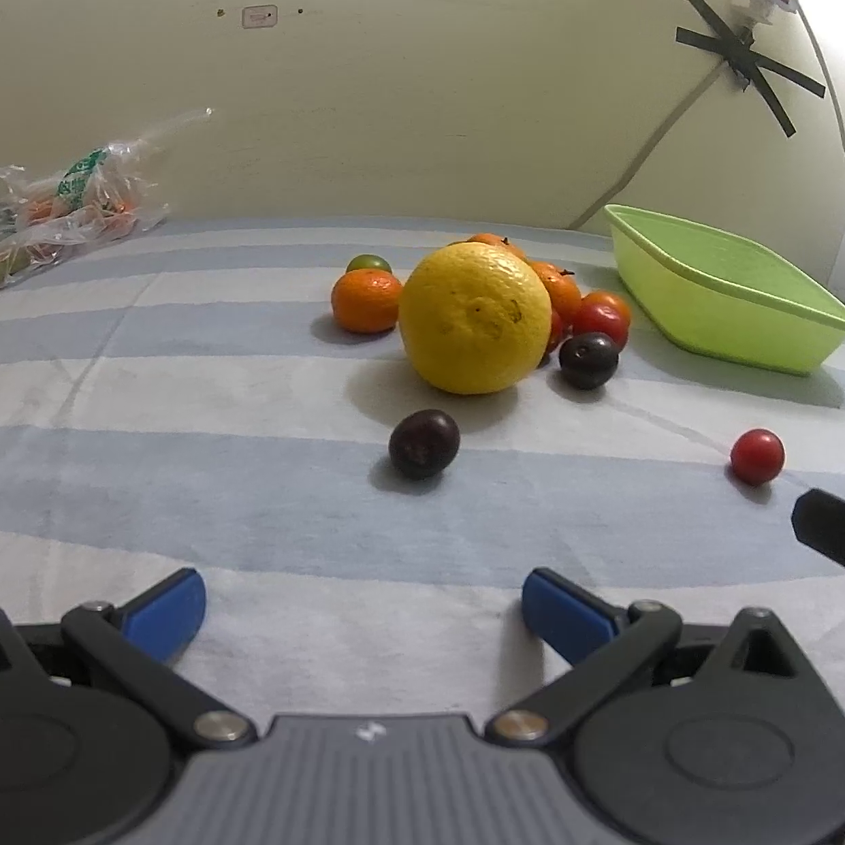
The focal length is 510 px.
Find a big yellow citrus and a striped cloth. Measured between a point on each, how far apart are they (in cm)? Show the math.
Big yellow citrus: pixel (475, 319), depth ≈ 18.8 cm
Striped cloth: pixel (154, 410), depth ≈ 21.4 cm
Difference across the image ≈ 14.1 cm
Depth difference = 21.4 - 18.8 = 2.6 cm
Distance = √(difference across the image² + depth difference²) = √(14.1² + 2.6²) = 14.3 cm
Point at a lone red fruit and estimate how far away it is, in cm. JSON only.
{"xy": [756, 455], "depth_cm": 17.1}
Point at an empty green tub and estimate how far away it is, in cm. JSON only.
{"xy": [726, 288], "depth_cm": 21.2}
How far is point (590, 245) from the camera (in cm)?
42.1
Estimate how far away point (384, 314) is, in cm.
24.9
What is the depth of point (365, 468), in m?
0.189
